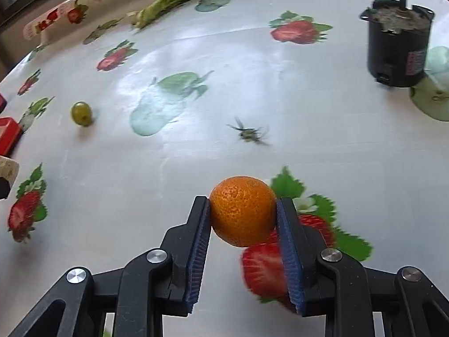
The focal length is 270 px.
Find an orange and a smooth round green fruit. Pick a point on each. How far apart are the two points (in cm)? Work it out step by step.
Orange: at (242, 204), depth ≈ 11.4 cm
Smooth round green fruit: at (80, 112), depth ≈ 25.8 cm
Difference in the image plane ≈ 18.3 cm
Depth difference = 25.8 - 11.4 = 14.4 cm
Distance = √(difference in the image plane² + depth difference²) = √(18.3² + 14.4²) = 23.3 cm
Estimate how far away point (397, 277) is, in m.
0.065
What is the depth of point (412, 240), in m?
0.127
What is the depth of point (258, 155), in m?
0.196
